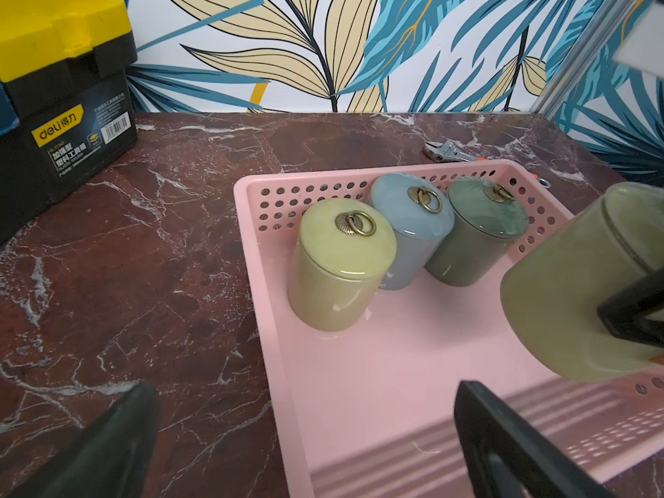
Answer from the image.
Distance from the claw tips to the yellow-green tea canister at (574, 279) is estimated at 6.3 in.
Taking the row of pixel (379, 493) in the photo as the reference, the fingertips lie above it.
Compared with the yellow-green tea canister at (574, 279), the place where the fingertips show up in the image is lower.
